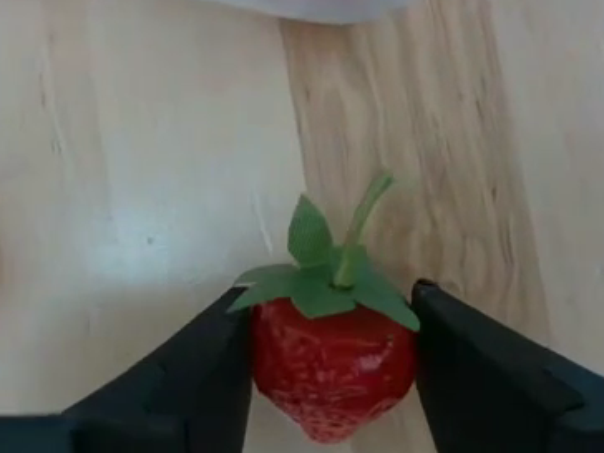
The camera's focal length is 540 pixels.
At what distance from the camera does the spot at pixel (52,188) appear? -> 11.7 centimetres
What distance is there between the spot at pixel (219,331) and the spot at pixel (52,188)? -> 6.0 centimetres
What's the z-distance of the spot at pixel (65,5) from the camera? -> 11.9 centimetres
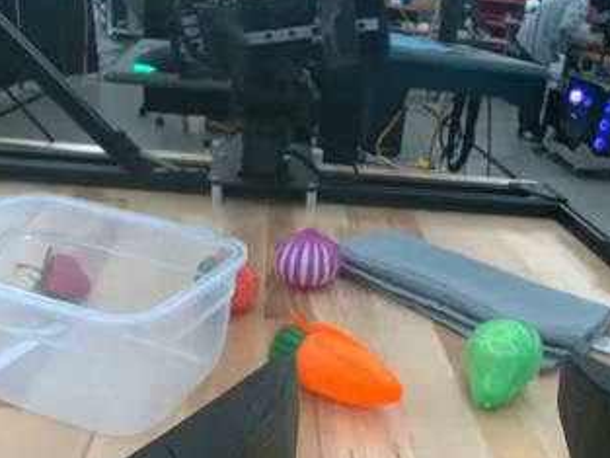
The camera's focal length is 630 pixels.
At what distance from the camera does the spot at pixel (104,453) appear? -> 33.3 centimetres
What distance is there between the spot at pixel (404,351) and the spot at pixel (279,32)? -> 29.5 centimetres
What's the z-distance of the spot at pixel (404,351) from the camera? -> 44.8 centimetres
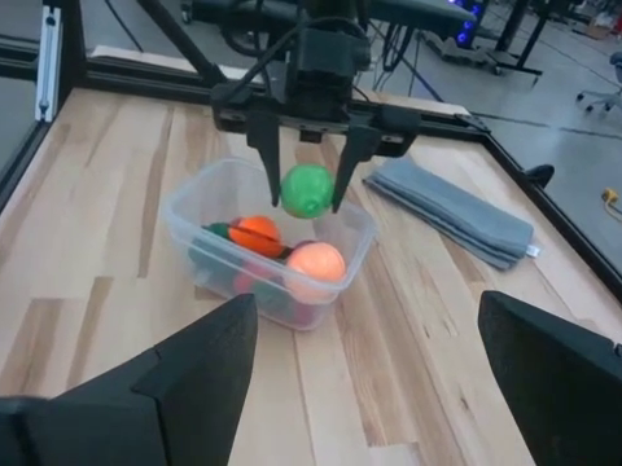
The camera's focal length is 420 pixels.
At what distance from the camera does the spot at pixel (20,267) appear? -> 38.0 centimetres
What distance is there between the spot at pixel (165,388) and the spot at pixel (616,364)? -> 6.9 centimetres
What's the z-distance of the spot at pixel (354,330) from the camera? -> 40.5 centimetres
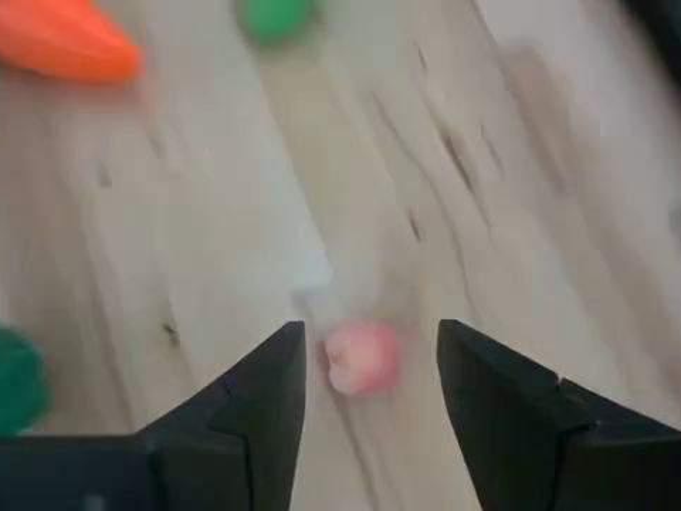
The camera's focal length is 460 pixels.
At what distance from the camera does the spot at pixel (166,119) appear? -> 21.2 centimetres
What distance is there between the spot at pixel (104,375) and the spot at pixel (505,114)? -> 22.7 centimetres
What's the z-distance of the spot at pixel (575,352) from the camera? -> 21.6 centimetres
